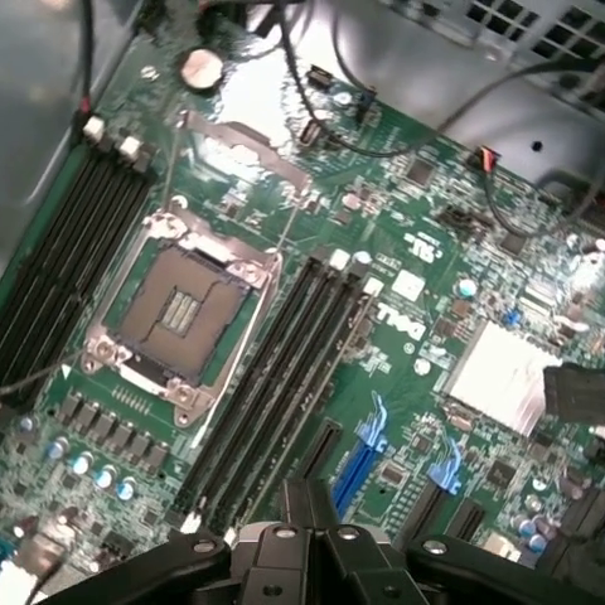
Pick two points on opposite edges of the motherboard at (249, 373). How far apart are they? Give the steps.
Real size: about 30.7 cm
Edge pixels: (15, 255), (552, 527)
Size in the image = sqrt((552 - 15)^2 + (527 - 255)^2) = 602 px
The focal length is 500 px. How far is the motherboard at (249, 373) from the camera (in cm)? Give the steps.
Depth = focal length * real size / size in the image = 500 * 30.7 / 602 = 25.5 cm
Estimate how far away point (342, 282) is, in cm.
24.8
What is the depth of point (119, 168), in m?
0.254
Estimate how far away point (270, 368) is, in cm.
25.1
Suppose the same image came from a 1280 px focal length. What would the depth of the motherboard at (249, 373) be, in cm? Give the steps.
Depth = focal length * real size / size in the image = 1280 * 30.7 / 602 = 65.3 cm
